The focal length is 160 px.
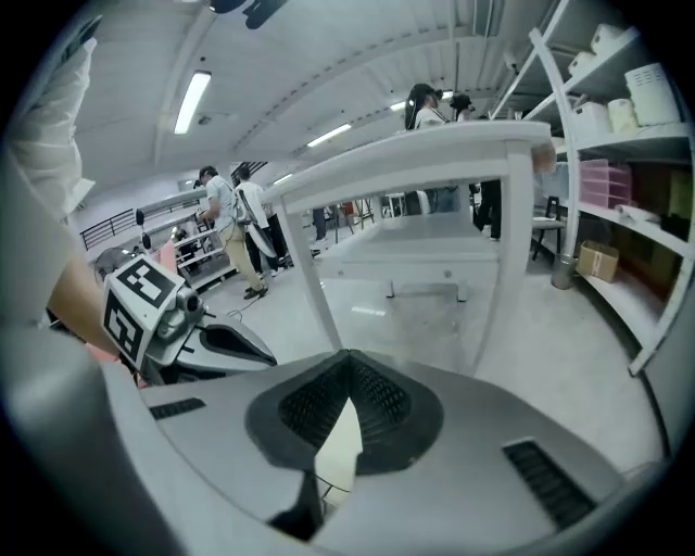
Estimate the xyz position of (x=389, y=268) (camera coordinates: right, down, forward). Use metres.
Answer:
(0.088, -0.008, 0.362)

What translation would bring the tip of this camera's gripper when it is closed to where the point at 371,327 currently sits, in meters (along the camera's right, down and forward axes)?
(0.145, 0.293, 0.886)

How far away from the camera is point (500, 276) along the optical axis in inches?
9.93

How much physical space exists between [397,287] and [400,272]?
3.383 ft

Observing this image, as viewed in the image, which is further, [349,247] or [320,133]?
[320,133]

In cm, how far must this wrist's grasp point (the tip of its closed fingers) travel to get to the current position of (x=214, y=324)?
17.7

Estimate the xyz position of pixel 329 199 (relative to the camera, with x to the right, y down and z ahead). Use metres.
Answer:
(-0.042, -0.152, 0.325)

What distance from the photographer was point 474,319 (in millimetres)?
807

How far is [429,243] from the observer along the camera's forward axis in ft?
1.24

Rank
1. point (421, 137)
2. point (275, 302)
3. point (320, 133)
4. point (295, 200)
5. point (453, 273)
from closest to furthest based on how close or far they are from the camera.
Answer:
point (421, 137) → point (453, 273) → point (295, 200) → point (275, 302) → point (320, 133)

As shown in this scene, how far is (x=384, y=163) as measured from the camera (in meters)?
0.24

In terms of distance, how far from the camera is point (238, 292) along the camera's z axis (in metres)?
2.08

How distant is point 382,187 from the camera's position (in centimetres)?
27.0

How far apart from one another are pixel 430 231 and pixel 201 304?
569 millimetres

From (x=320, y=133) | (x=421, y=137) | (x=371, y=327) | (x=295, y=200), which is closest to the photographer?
(x=421, y=137)

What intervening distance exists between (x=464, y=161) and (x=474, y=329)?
89.8cm

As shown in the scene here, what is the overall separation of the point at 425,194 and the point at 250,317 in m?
1.81

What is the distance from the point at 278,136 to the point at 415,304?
4.70m

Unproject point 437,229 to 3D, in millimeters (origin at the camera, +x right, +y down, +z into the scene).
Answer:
(283, -138, 489)

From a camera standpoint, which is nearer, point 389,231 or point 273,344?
point 389,231

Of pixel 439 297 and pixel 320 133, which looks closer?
pixel 439 297

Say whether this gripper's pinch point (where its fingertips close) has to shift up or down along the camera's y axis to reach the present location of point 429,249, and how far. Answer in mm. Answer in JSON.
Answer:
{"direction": "up", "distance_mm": 104}

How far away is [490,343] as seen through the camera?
0.29 meters

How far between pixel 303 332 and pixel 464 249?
108.3cm

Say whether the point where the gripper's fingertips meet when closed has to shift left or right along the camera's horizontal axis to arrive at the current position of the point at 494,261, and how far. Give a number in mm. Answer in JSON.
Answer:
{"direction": "right", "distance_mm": 280}

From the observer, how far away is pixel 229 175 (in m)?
3.28

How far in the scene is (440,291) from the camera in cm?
113.6
